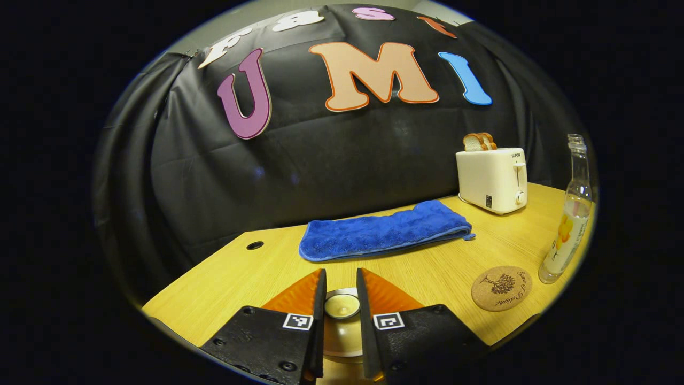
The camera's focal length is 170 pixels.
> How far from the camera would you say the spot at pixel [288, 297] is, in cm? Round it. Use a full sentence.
The distance from the camera to the spot at pixel [288, 297] is 9 centimeters.
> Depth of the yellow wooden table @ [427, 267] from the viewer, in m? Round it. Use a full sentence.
From the viewpoint of this photo, the yellow wooden table @ [427, 267] is 0.21 meters away.
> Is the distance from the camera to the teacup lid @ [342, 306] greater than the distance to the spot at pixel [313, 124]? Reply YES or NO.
NO
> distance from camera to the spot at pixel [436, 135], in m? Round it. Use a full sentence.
The spot at pixel [436, 135] is at a depth of 0.41 meters.
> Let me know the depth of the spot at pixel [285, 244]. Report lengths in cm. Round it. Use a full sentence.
The spot at pixel [285, 244] sits 41 centimeters from the camera.
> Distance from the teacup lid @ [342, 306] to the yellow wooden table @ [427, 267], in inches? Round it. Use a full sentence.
The segment joining the yellow wooden table @ [427, 267] and the teacup lid @ [342, 306] has a length of 7 inches.
